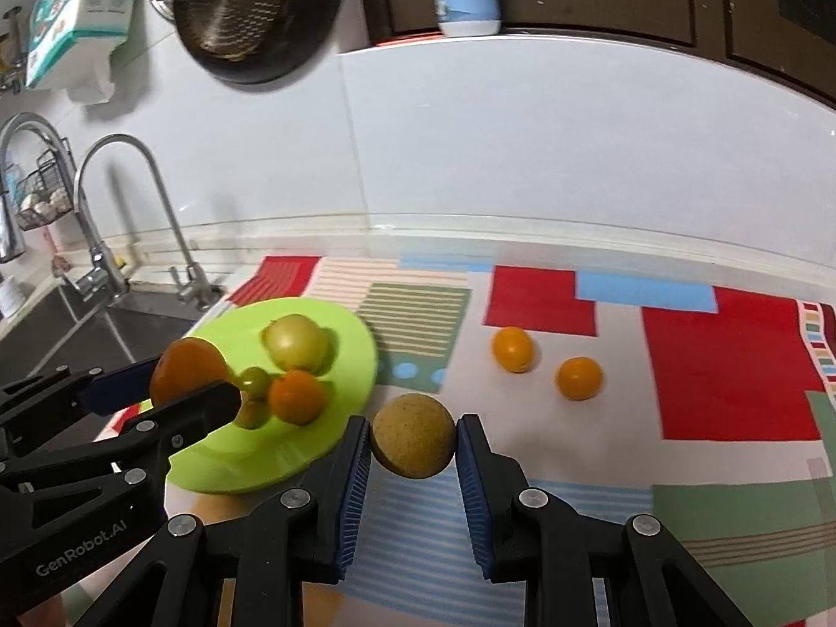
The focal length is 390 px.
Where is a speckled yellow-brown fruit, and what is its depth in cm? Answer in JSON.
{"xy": [414, 434], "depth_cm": 10.9}
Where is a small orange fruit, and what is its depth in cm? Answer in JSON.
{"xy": [297, 395], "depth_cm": 25.4}
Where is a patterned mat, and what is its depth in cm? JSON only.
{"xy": [719, 367], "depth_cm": 25.4}
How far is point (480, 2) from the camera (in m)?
0.258
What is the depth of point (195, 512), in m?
0.216
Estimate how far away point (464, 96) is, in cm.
31.4
